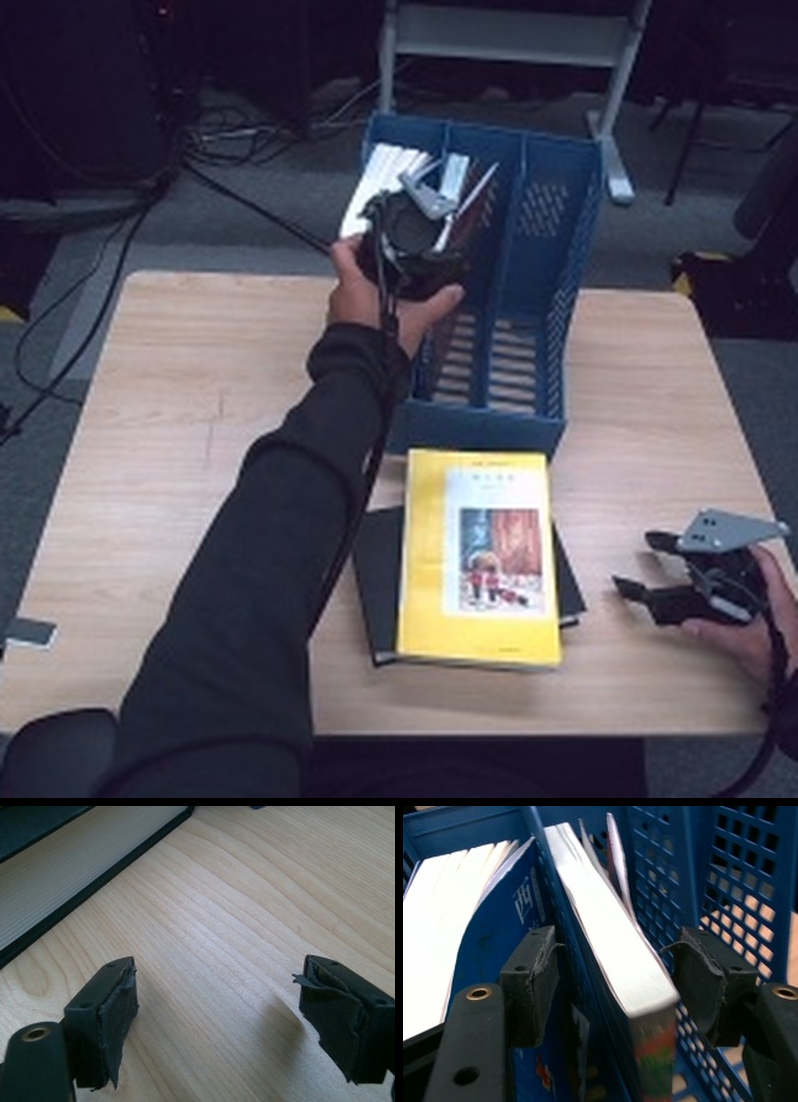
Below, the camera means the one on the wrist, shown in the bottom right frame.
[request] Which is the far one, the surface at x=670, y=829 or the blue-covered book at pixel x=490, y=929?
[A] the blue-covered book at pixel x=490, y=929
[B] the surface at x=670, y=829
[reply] B
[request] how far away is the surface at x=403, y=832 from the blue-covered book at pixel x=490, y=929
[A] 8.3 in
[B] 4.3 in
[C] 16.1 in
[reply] B
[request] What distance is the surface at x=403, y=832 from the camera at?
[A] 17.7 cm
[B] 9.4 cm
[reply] A
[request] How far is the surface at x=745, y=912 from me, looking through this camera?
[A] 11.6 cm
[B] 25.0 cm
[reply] B
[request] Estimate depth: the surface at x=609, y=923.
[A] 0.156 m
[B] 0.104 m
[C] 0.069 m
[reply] B
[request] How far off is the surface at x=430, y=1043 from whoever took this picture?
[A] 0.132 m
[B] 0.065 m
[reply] B
